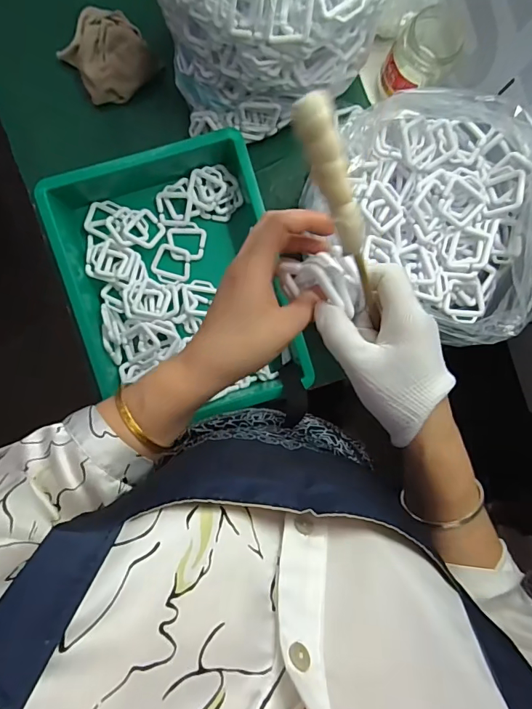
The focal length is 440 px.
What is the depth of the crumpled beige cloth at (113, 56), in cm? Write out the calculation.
Edges: (81, 9), (142, 87)
Actual size ~ 13.3 cm
Size in pixels = sqrt((142 - 81)**2 + (87 - 9)**2) = 99 px
Distance = focal length * actual size / size in pixels = 440 * 13.3 / 99 = 59.1 cm
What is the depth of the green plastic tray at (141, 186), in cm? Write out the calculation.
Edges: (40, 182), (112, 394)
Actual size ~ 29.6 cm
Size in pixels = sqrt((112 - 40)**2 + (394 - 182)**2) = 224 px
Distance = focal length * actual size / size in pixels = 440 * 29.6 / 224 = 58.1 cm
